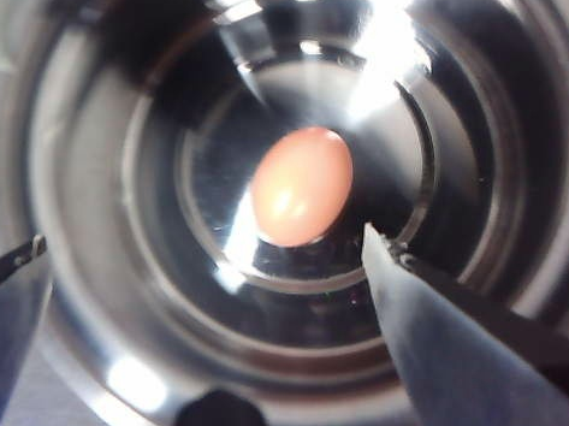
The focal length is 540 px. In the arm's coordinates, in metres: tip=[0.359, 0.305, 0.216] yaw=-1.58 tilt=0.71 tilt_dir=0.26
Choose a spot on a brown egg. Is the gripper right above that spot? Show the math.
Brown egg: at (302, 181)
Where the gripper would land: (274, 285)
Offset right in the picture ≈ 0.018 m
Offset up in the picture ≈ 0.041 m
Picture right, in the arm's axes = (cos(yaw), sin(yaw)) = (cos(-1.58), sin(-1.58)) = (-0.009, -1.000)
Picture up, in the arm's axes = (-sin(yaw), cos(yaw)) = (1.000, -0.009)
Move = offset right × picture right + offset up × picture up = 0.018 × (-0.009, -1.000) + 0.041 × (1.000, -0.009) = (0.041, -0.018) m
New position = tip + move = (0.359, 0.305) + (0.041, -0.018) = (0.400, 0.287) m
Distance to move = √(0.041² + (-0.018)²) = 0.045 m
Lined up (within 0.02 m)? 0.045 ≥ 0.02, so no
